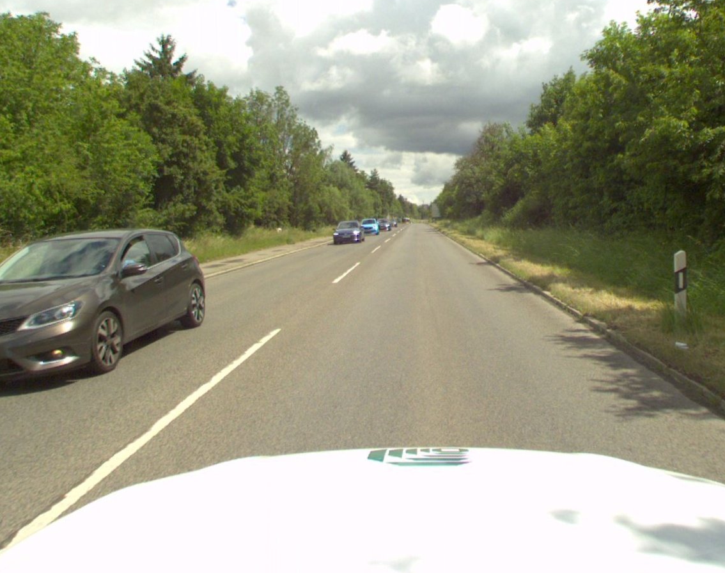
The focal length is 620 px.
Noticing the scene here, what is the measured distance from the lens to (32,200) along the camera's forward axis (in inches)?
780

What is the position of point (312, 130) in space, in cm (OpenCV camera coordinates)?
(-465, -1480, 5861)

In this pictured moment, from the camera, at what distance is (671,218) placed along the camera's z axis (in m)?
14.7

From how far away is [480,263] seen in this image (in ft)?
64.4

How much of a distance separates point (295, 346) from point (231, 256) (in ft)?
68.9

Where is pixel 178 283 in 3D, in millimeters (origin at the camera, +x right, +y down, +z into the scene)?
(-2480, -71, 8765)

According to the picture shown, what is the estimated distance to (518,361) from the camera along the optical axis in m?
6.56

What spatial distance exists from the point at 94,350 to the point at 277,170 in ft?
157

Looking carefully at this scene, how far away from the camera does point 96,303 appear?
282 inches

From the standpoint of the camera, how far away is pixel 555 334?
7.74m

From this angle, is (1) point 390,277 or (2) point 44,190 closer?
(1) point 390,277

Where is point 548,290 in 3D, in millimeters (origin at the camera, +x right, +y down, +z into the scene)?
(3548, 58, 11588)

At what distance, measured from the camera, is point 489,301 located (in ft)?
35.6

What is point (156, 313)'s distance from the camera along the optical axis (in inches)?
322

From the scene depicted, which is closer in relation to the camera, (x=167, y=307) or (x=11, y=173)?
(x=167, y=307)

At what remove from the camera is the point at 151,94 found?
105ft

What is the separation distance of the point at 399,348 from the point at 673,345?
2.96m

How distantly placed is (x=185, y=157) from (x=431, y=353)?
2737 centimetres

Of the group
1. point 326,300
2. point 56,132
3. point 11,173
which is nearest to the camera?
point 326,300

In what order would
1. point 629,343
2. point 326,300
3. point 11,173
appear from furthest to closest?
point 11,173, point 326,300, point 629,343

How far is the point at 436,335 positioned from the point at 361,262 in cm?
1306

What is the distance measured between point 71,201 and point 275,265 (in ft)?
27.1

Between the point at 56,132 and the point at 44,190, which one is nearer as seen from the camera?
the point at 44,190
